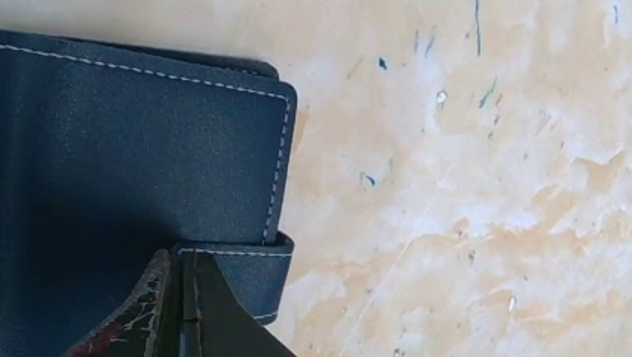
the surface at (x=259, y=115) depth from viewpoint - 160 mm.
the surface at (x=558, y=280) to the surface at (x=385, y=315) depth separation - 45 mm.
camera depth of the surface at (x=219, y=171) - 157 mm.
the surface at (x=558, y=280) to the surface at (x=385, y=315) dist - 81 mm.
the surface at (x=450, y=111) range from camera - 215 mm.
